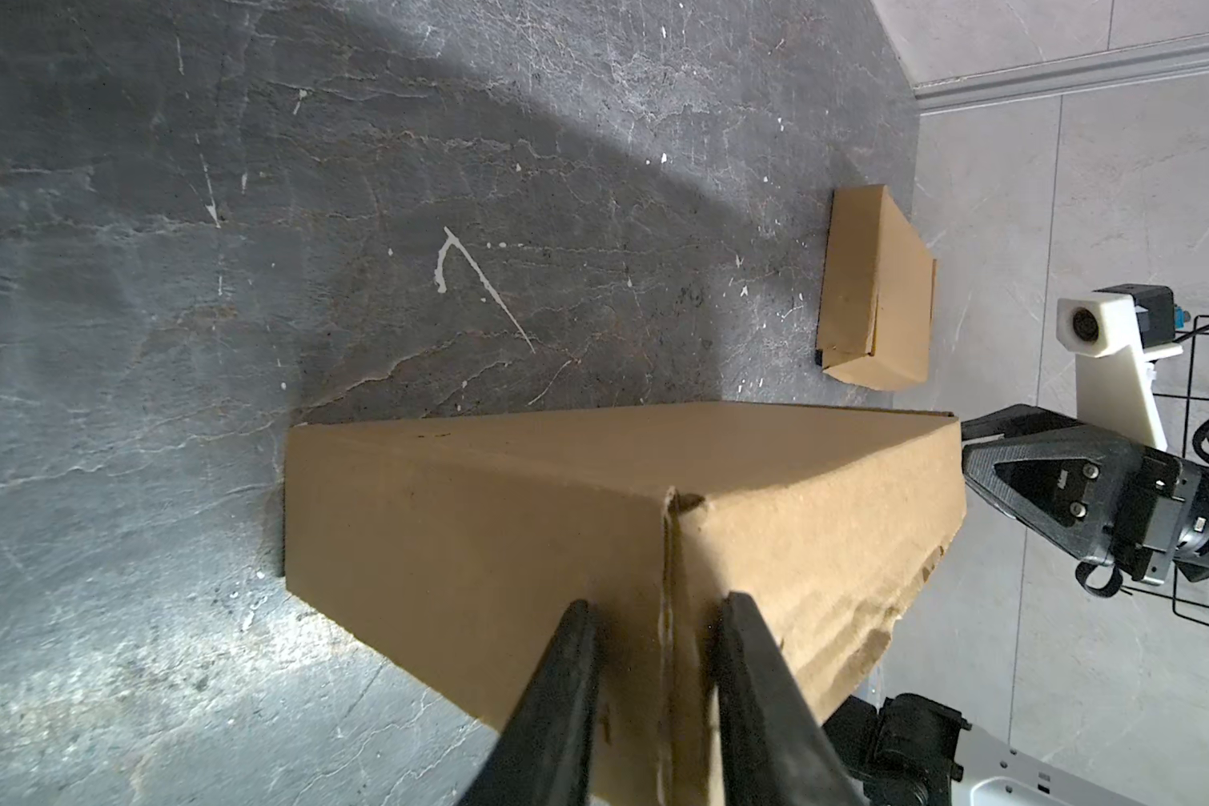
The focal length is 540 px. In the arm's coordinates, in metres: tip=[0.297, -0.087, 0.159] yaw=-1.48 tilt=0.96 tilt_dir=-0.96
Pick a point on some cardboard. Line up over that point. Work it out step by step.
Cardboard: pixel (454, 522)
Spot straight below the gripper: (316, 468)
Gap right in the image: about -0.007 m, after correcting for the viewing angle (in raw pixels, the point is right of the landing spot)
Gap up in the image: about 0.009 m, after correcting for the viewing angle (in raw pixels, the point is below the landing spot)
Image right, in the arm's axes = (cos(yaw), sin(yaw)) = (cos(-1.48), sin(-1.48)) = (0.091, -0.996)
Image up, in the arm's axes = (-sin(yaw), cos(yaw)) = (0.996, 0.091)
Move = gap right * image right + gap up * image up = -0.007 * (0.091, -0.996) + 0.009 * (0.996, 0.091) = (0.008, 0.008) m
Target = tip + move = (0.297, -0.087) + (0.008, 0.008) = (0.305, -0.079) m
Distance to move = sqrt(0.008^2 + 0.008^2) = 0.011 m
Already lined up (within 0.02 m)? 0.011 < 0.02, so yes
